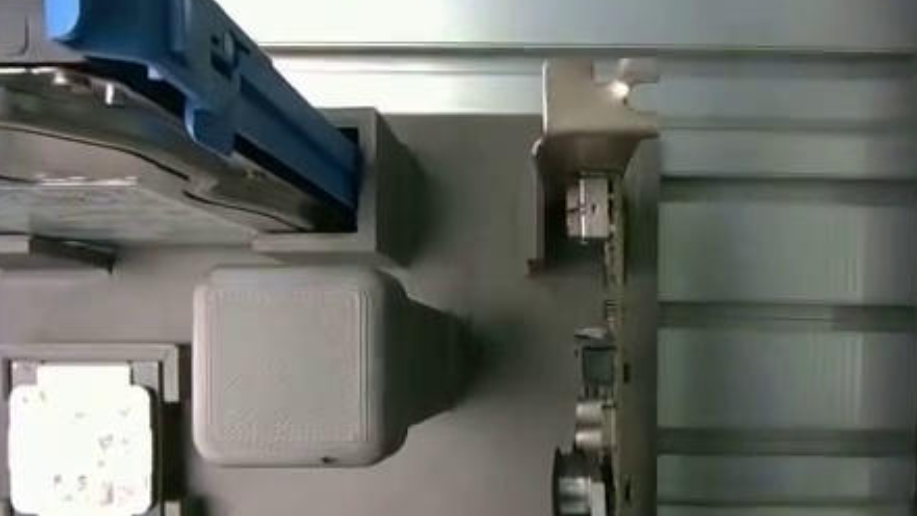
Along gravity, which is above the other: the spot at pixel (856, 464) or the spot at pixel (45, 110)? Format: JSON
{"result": "spot at pixel (45, 110)"}

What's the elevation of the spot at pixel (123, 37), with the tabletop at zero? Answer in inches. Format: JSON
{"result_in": 6.1}

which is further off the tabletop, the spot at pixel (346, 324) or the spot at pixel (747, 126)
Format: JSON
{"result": "spot at pixel (346, 324)"}

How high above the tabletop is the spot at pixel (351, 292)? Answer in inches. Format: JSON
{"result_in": 5.6}

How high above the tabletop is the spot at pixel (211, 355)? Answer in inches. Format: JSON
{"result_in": 5.6}

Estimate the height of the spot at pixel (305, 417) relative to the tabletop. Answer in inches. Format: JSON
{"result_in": 5.6}

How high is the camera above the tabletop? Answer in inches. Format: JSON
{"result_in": 10.1}

